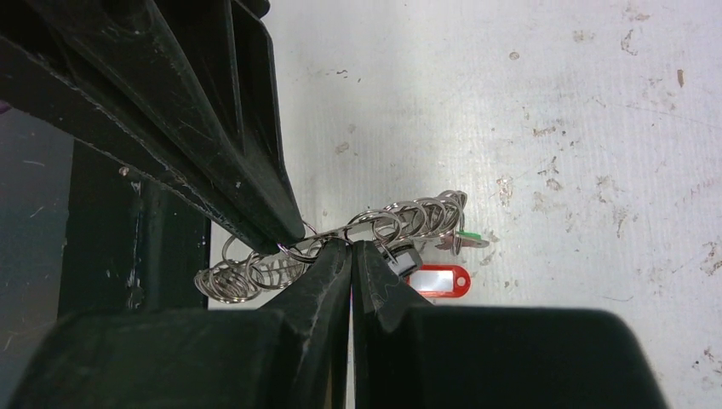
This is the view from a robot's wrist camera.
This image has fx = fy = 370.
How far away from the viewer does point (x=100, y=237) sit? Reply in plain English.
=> Looks like 310 millimetres.
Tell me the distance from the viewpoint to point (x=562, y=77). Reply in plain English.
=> Around 264 millimetres.
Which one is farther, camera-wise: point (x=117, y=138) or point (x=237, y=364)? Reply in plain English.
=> Point (x=117, y=138) sits farther back.
